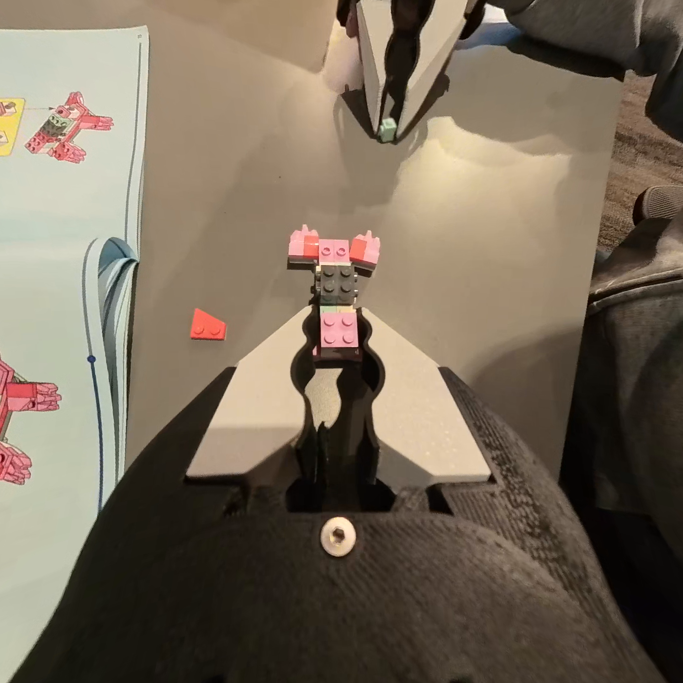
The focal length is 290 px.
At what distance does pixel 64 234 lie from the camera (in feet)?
0.51

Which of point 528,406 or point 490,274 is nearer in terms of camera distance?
point 528,406

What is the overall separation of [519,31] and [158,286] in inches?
14.82

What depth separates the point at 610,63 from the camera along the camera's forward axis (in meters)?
0.26

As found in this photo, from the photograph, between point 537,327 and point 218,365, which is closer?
point 218,365

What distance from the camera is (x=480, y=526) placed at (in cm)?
5.5

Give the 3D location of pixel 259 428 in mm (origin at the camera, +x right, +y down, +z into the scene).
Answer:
(-21, 22, 74)

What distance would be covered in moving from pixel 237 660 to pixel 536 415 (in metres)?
0.16

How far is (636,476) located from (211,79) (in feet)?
1.18

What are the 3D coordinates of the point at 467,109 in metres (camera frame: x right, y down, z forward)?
(0.097, -0.179, 0.221)

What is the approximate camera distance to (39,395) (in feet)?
0.39

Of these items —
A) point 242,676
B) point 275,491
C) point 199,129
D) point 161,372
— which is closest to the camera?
point 242,676

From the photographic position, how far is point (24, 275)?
12.0 cm

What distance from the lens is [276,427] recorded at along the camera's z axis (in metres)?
0.07

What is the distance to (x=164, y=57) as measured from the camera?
0.21 metres

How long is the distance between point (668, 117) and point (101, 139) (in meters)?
0.44

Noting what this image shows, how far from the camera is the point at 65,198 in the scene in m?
0.16
